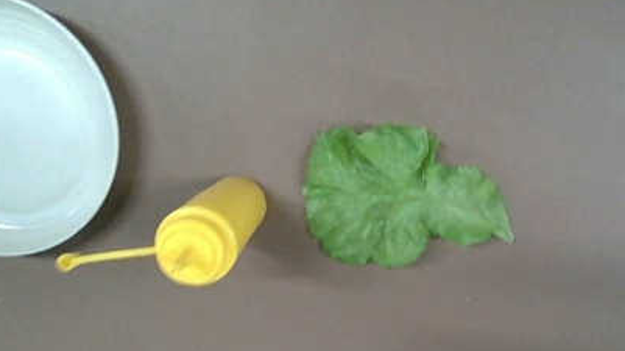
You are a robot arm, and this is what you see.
Which side of the yellow squeeze bottle near 212,228 would you tap to send it away from the middle of the picture, left or right?
A: right
B: left
A: right
Coming at the yellow squeeze bottle near 212,228 from the side opposite the ruffled green lettuce leaf near 401,197: is that the right or left in the camera image?
A: left
B: right
A: left
